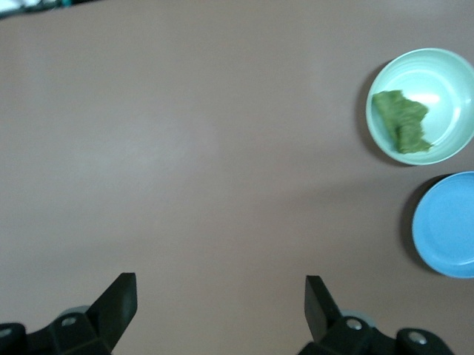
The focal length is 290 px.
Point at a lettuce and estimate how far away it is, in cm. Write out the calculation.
Pixel: (400, 120)
Edges: (391, 91), (423, 150)
Span in the image = √((423 - 391)² + (150 - 91)²) = 67 px
Real span ≈ 12.1 cm
Distance from the camera = focal length · real span / span in the image = 290 · 12.1 / 67 = 52.4 cm
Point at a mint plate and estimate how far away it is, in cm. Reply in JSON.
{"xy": [448, 78], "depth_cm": 51.0}
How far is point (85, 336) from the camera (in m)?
0.101
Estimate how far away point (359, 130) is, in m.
0.527
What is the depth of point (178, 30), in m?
0.516
